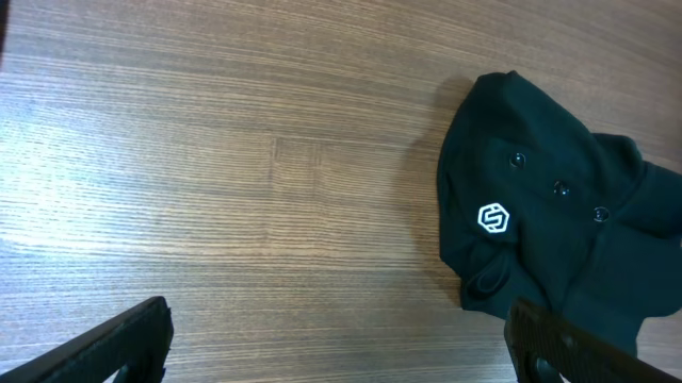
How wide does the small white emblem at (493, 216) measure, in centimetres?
about 2.3 cm
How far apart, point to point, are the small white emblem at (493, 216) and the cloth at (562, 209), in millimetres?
about 57 mm
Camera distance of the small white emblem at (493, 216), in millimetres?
about 273 mm
